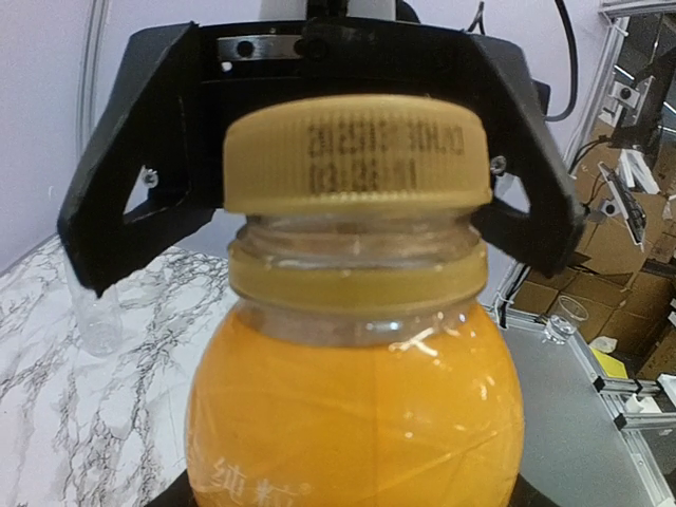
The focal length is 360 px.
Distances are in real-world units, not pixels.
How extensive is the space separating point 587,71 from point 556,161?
2.402 feet

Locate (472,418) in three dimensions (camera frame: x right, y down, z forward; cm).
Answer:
(2.2, 2.7, 5.5)

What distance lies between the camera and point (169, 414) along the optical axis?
37.1cm

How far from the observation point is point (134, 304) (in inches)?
20.03

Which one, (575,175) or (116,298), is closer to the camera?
(116,298)

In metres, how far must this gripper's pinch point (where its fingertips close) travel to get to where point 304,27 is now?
0.126

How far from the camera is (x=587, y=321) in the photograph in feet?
7.113

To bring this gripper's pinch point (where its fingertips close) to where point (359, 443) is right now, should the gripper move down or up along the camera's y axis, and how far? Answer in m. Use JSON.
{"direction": "up", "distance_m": 0.025}

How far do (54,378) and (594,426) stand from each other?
88.1 cm

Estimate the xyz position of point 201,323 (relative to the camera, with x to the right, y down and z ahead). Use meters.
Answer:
(-0.224, 0.099, 0.522)

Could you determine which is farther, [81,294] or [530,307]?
[530,307]

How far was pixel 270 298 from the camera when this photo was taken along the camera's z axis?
0.058m

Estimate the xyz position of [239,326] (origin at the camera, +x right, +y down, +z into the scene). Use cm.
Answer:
(-2.0, 1.2, 6.4)

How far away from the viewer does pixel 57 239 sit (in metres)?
0.581

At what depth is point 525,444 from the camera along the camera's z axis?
17.99 inches

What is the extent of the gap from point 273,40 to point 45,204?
2.513 ft

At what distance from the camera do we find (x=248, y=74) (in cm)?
10.4

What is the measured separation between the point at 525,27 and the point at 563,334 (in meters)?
0.669

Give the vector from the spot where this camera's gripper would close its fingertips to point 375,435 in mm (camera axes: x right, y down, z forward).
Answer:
(4, -26, -43)

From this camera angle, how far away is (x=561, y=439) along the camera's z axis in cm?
47.2

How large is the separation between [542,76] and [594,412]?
2.168ft

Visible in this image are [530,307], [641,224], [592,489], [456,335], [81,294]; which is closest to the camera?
[456,335]

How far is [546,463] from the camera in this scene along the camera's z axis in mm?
427

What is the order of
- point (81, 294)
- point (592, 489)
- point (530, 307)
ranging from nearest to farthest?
point (81, 294)
point (592, 489)
point (530, 307)

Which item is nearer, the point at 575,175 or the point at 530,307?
the point at 575,175

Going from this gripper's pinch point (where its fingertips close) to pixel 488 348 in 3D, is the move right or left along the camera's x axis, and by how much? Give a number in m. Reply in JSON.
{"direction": "right", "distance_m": 0.027}

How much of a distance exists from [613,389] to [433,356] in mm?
839
